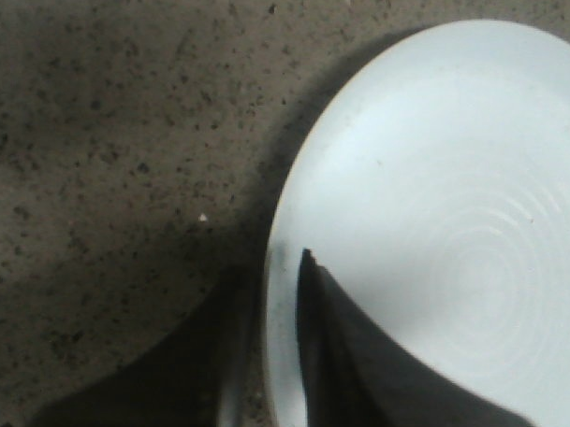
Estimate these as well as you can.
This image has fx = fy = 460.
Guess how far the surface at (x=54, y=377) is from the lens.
About 4.6 in from the camera.
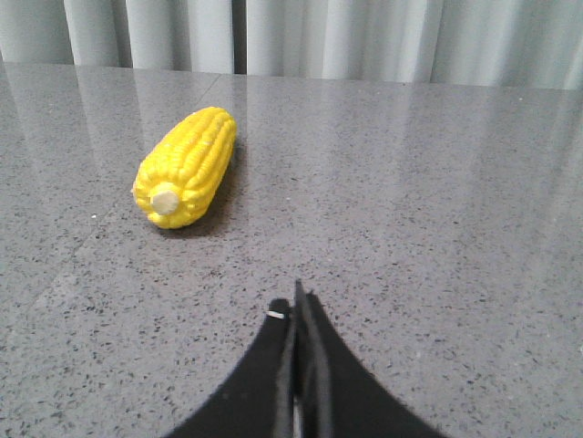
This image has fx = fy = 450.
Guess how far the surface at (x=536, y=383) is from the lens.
About 7.5 in from the camera.
